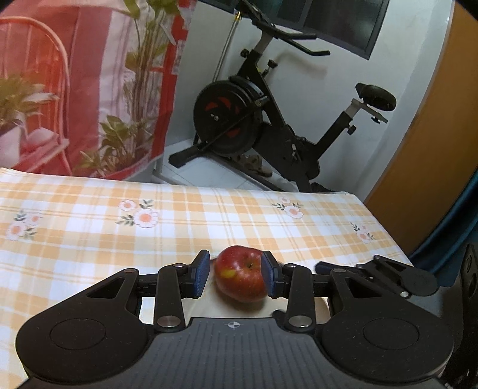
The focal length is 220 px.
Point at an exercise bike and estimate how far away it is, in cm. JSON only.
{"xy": [229, 126], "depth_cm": 125.5}
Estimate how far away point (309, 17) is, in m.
1.043
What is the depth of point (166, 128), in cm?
91.6
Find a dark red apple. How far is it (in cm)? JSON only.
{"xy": [239, 280], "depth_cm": 21.4}
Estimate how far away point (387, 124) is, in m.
1.010
